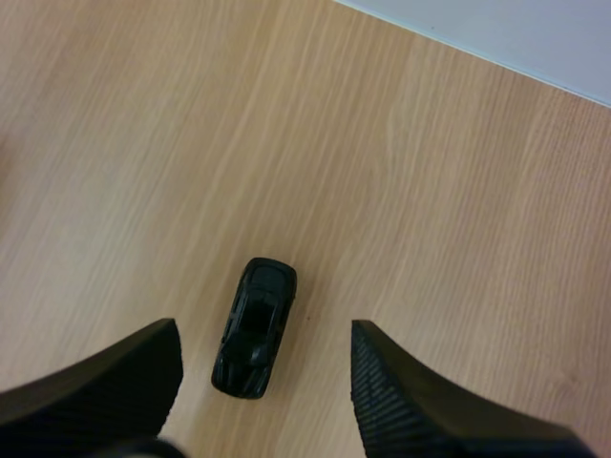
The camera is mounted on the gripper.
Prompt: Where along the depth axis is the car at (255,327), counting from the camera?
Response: 6.9 inches

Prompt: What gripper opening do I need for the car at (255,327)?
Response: 1.1 inches

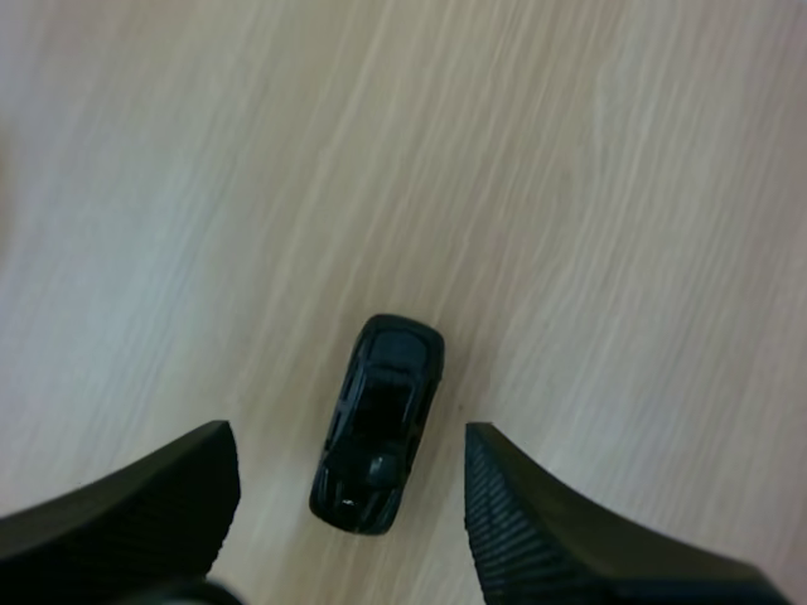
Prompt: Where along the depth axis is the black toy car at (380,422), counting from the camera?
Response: 5.7 inches

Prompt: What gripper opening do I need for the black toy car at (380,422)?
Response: 1.1 inches

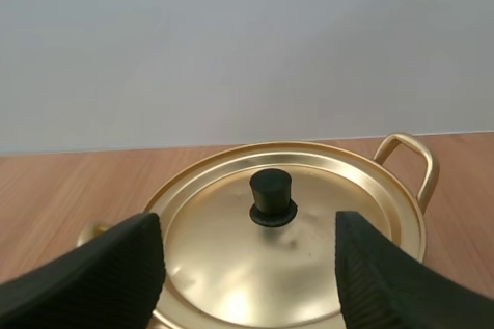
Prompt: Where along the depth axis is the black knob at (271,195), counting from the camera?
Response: 8.7 inches

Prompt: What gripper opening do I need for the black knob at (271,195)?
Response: 0.8 inches

